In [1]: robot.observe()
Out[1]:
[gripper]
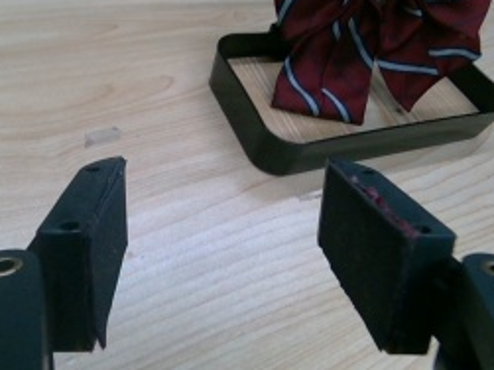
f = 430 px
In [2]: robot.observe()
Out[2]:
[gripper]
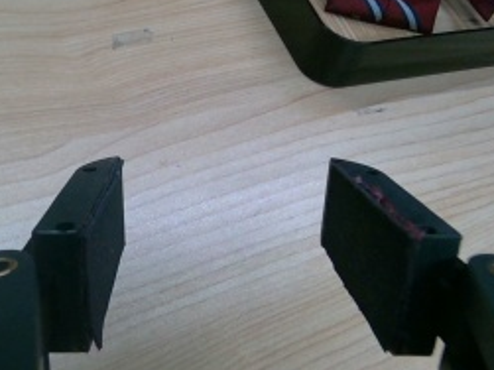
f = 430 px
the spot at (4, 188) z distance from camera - 15 centimetres
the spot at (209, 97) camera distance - 20 centimetres
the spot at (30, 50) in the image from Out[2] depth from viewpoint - 19 centimetres
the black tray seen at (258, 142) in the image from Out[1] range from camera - 25 centimetres
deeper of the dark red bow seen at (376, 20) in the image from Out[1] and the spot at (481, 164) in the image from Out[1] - The spot at (481, 164) in the image from Out[1]
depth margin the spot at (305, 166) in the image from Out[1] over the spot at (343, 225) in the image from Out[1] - 16 centimetres
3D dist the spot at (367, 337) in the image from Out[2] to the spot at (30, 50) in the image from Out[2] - 19 centimetres
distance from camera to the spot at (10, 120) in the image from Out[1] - 22 centimetres
